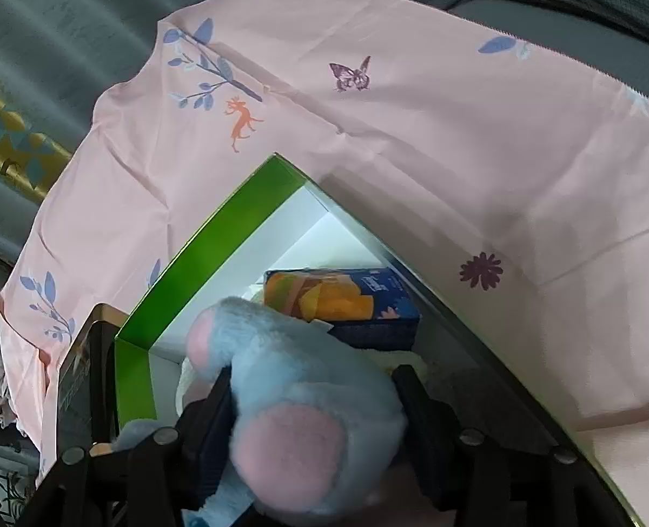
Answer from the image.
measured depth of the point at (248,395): 8.8 cm
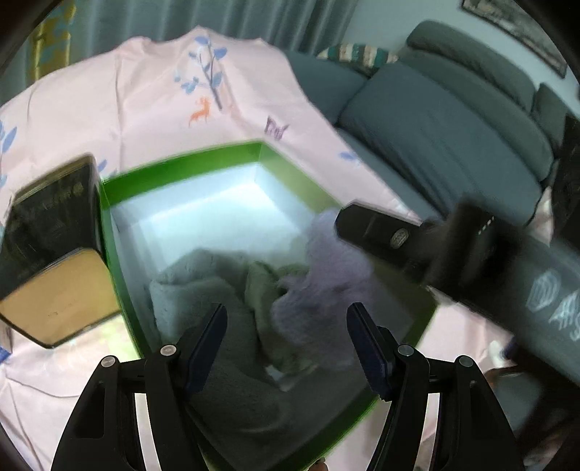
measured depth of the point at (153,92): 32.6 cm
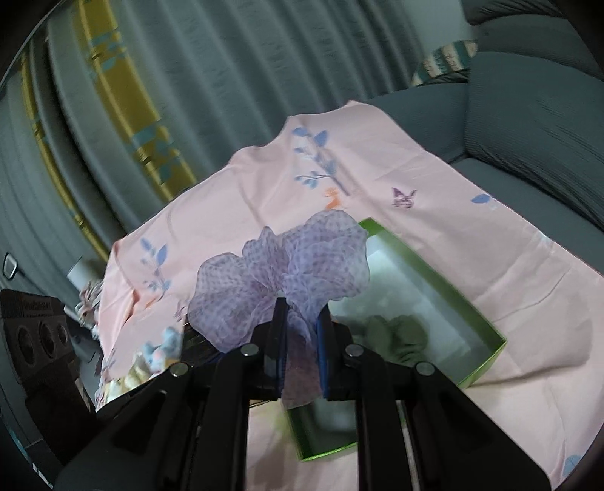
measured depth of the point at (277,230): 56.5 cm
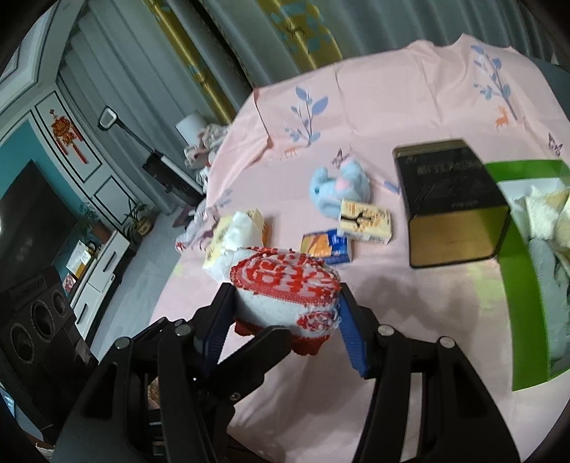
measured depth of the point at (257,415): 18.9 cm
